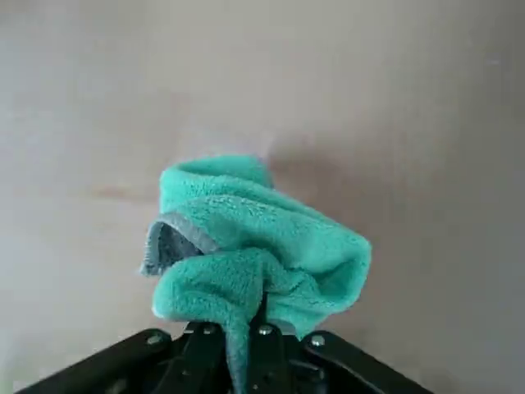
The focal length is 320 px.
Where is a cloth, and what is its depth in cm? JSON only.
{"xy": [241, 240], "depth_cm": 13.3}
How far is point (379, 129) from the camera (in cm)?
24.3
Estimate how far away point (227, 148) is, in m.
0.28
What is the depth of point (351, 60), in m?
0.24
